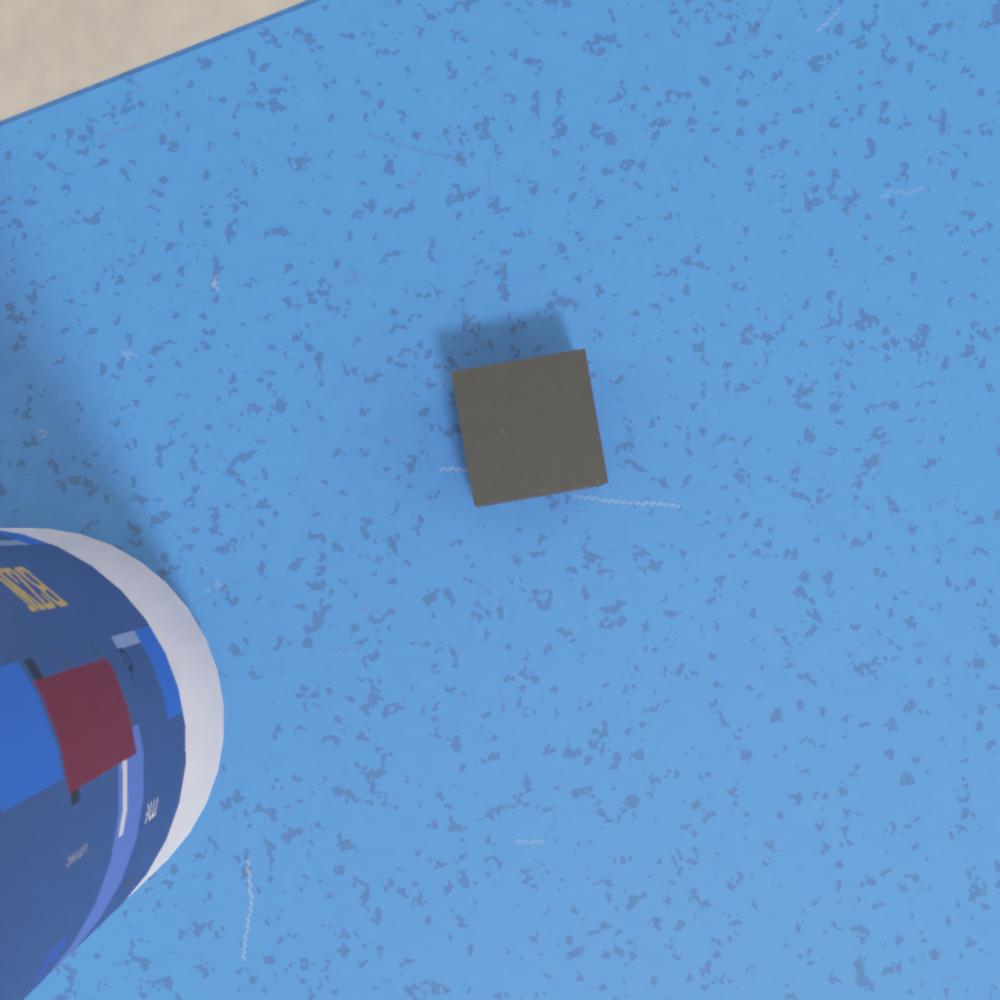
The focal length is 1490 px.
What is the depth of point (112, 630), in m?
0.272
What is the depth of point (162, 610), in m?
0.316
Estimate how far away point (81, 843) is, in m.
0.226
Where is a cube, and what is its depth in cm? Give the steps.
Position in the image: (529, 428)
Edges: (518, 360), (541, 496)
Size in the image = √((541 − 518)² + (496 − 360)²) = 138 px
Actual size ≈ 2.9 cm
Depth = focal length × actual size / size in the image = 1490 × 2.9 / 138 = 31.3 cm
